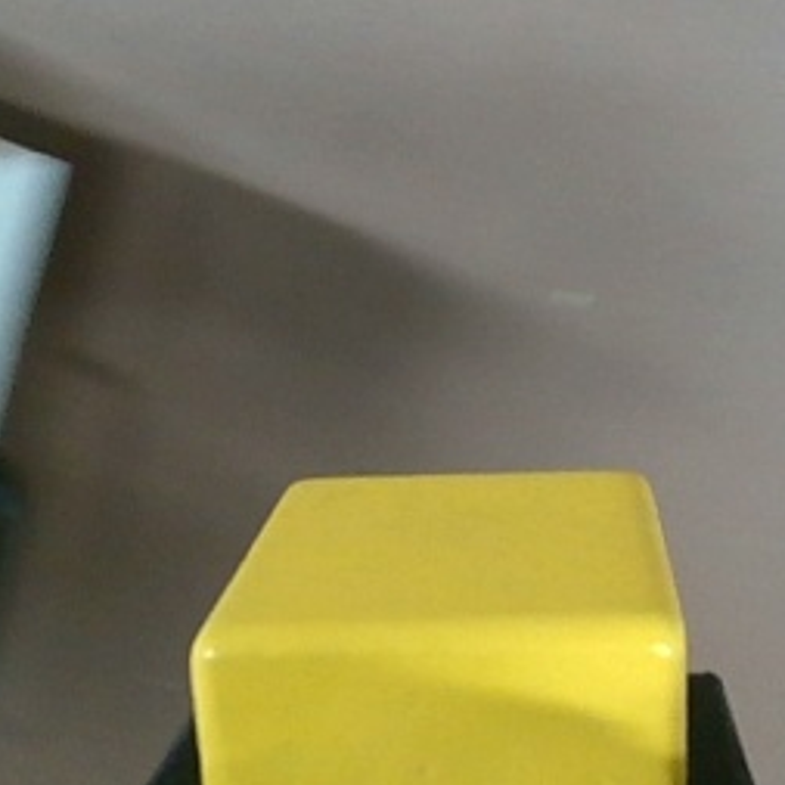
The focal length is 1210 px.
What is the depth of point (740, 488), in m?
0.44
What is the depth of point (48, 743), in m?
0.52
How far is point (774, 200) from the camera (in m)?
0.42
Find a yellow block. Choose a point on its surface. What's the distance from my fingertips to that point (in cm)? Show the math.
Where the fingertips would meet: pixel (465, 730), depth ≈ 16.4 cm
Yellow block: pixel (445, 662), depth ≈ 11.8 cm
Ahead = object depth - fingertip depth = 11.8 - 16.4 = -4.6 cm
Right of the fingertips ≈ 0.1 cm
Down from the fingertips ≈ -2.3 cm
Straight-line distance = sqrt(ahead^2 + right^2 + down^2) = sqrt((-4.6)^2 + 0.1^2 + (-2.3)^2) = 5.1 cm
